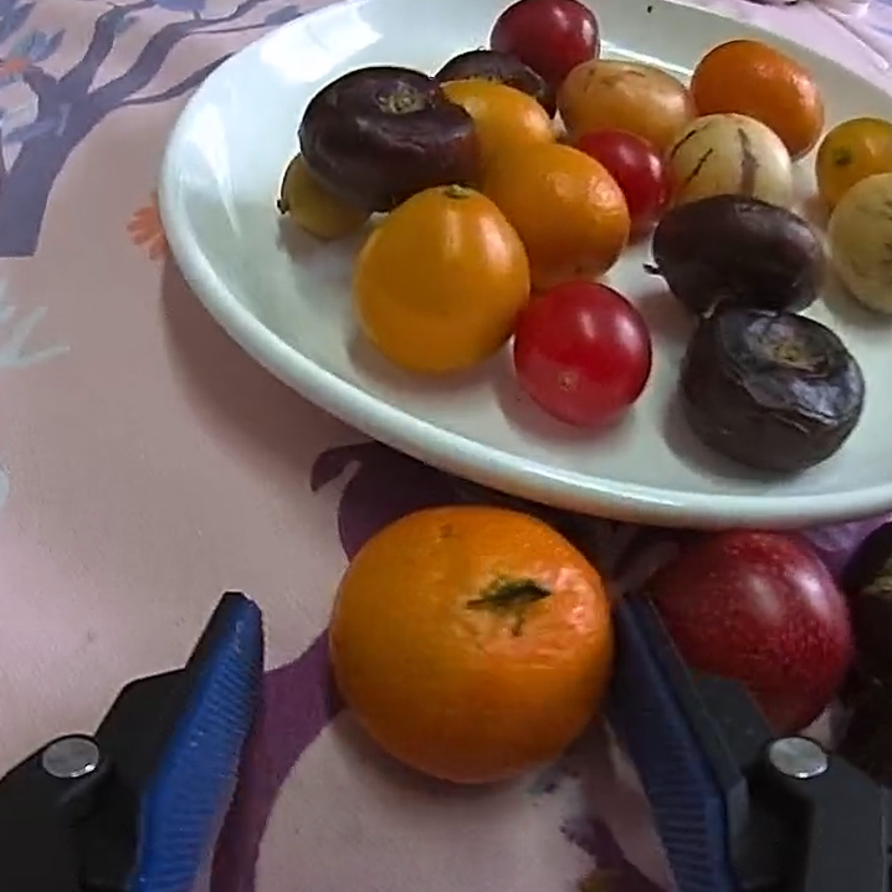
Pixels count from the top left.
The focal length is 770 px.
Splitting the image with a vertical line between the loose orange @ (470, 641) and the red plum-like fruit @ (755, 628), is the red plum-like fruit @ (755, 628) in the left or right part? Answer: Right
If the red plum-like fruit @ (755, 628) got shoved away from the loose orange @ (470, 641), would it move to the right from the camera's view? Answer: Yes
